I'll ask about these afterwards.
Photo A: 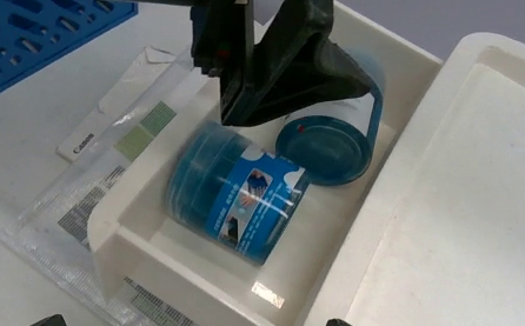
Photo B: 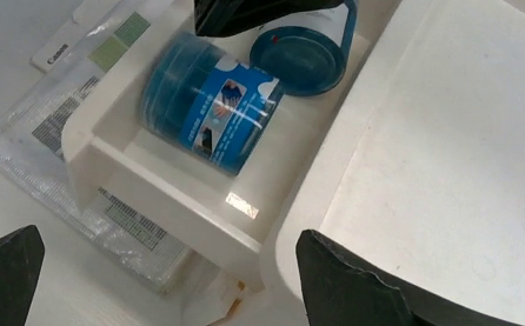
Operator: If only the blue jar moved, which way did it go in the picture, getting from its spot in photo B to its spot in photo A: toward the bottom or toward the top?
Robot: Toward the bottom
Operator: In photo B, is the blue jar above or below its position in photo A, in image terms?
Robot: Above
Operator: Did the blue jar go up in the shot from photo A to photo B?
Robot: Yes
